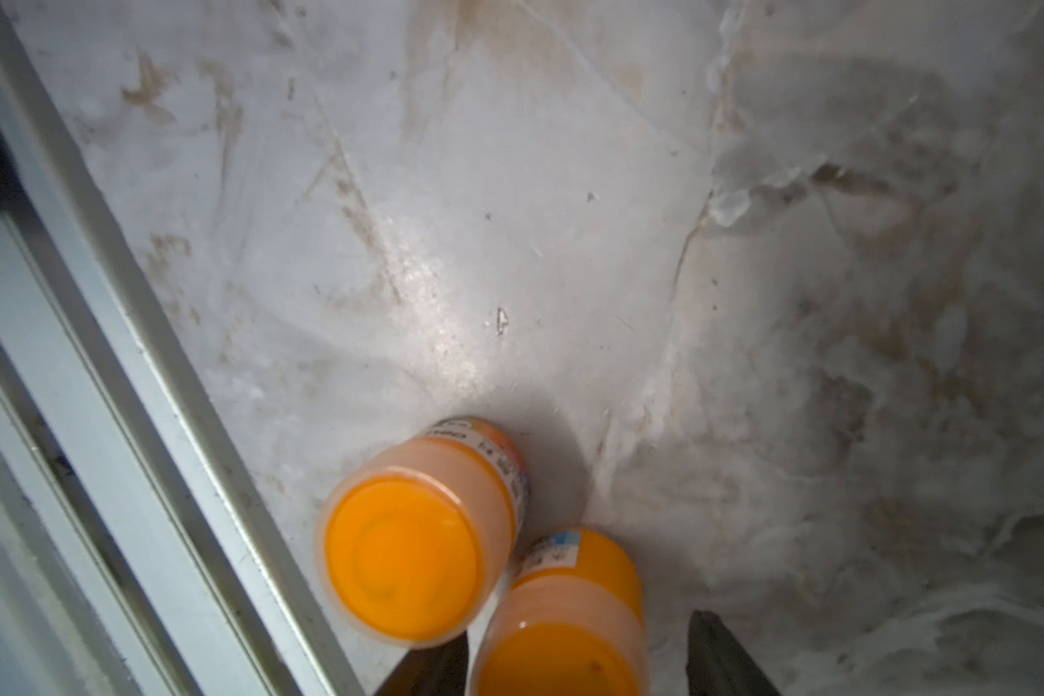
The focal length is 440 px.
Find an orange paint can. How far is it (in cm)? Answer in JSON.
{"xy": [559, 687], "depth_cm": 7.8}
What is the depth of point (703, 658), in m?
0.085
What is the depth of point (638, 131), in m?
0.094
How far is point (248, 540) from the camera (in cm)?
11.9
